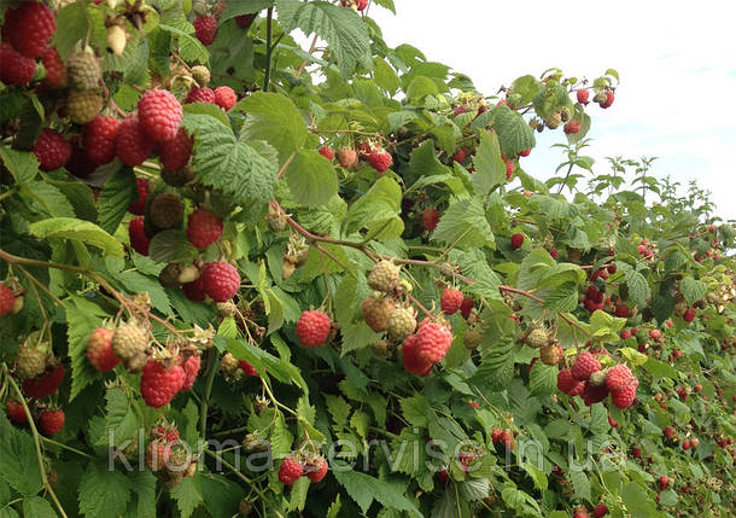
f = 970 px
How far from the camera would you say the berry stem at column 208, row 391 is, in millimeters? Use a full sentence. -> The depth of the berry stem at column 208, row 391 is 683 mm.
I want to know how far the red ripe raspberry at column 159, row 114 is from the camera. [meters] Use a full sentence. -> The depth of the red ripe raspberry at column 159, row 114 is 0.417 m.
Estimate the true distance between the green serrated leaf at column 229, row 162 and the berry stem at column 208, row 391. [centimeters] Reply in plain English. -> Straight-line distance, the green serrated leaf at column 229, row 162 to the berry stem at column 208, row 391: 29.1 cm.
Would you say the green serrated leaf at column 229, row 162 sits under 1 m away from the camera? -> Yep.
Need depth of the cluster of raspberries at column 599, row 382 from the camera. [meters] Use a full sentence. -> Relative to the camera, the cluster of raspberries at column 599, row 382 sits at a depth of 0.716 m.
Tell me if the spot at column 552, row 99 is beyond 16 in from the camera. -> Yep.
